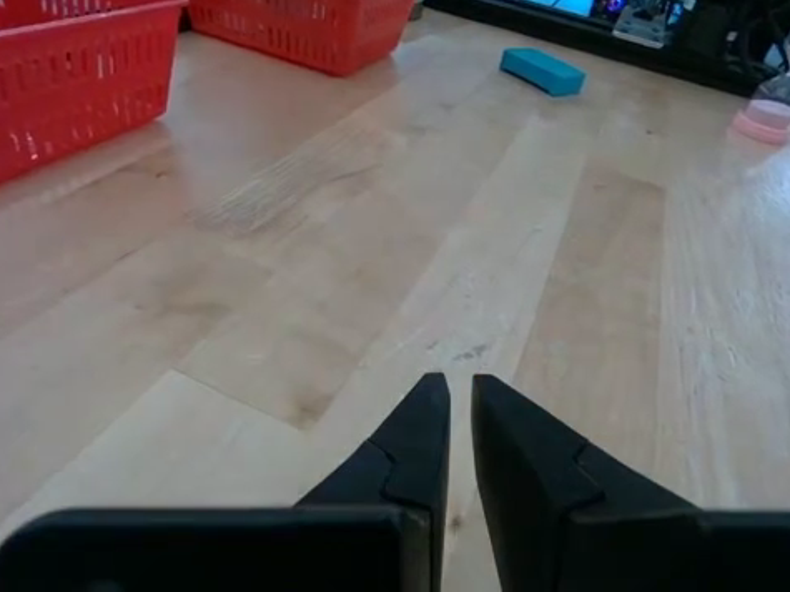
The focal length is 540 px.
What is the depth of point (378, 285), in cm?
20.2
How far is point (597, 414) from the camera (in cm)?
17.1
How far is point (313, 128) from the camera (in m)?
0.296
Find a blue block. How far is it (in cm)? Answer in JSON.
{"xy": [528, 62], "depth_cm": 42.0}
